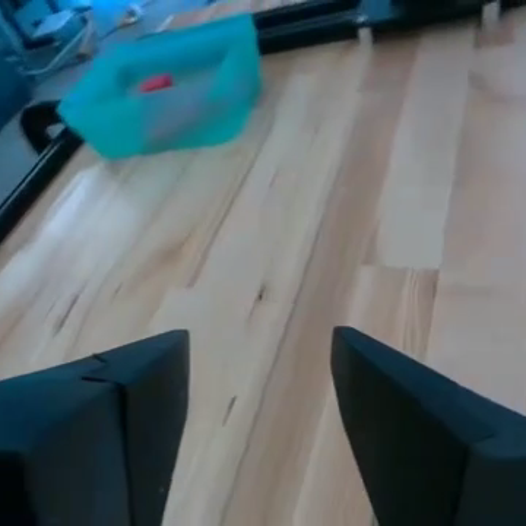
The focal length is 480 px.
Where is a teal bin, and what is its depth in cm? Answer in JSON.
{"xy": [189, 116], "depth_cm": 43.5}
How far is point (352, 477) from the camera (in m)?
0.216
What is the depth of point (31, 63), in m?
3.884
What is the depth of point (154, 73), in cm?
54.4
